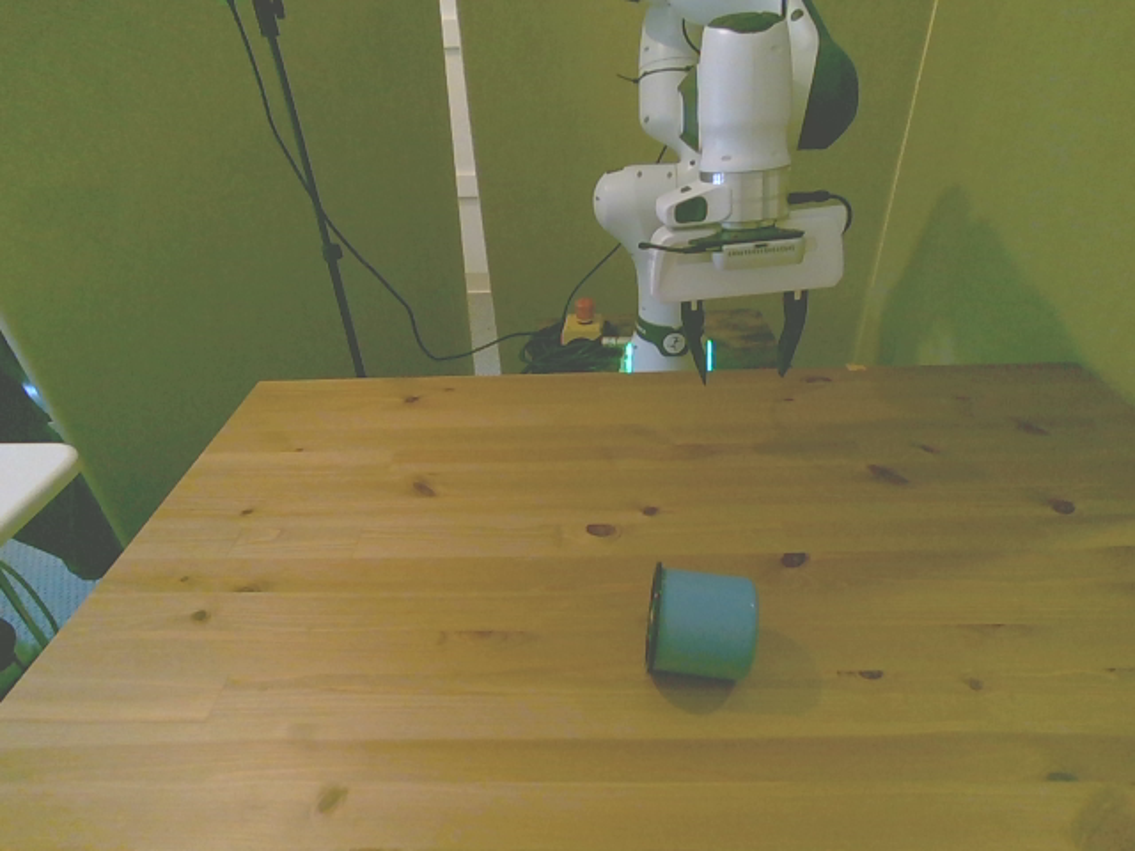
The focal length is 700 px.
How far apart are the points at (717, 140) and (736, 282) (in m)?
0.139
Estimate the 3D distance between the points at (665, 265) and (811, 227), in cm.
14.6
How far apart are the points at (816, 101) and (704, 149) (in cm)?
12.8
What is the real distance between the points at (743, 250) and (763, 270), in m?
0.029
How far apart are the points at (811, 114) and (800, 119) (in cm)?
1.1
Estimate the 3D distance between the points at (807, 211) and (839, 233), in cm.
3.8
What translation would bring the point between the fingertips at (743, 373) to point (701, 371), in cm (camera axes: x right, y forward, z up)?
-5.0, -1.2, 0.1
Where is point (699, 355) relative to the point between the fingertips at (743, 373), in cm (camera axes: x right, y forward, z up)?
-5.3, -2.1, 1.8
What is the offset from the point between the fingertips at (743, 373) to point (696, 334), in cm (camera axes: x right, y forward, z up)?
-5.9, -3.1, 3.9
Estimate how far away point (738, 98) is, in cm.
61.4
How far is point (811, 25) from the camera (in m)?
0.728
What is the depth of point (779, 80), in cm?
61.0
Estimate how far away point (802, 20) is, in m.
0.732
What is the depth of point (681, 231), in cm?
68.1
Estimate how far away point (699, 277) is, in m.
0.709
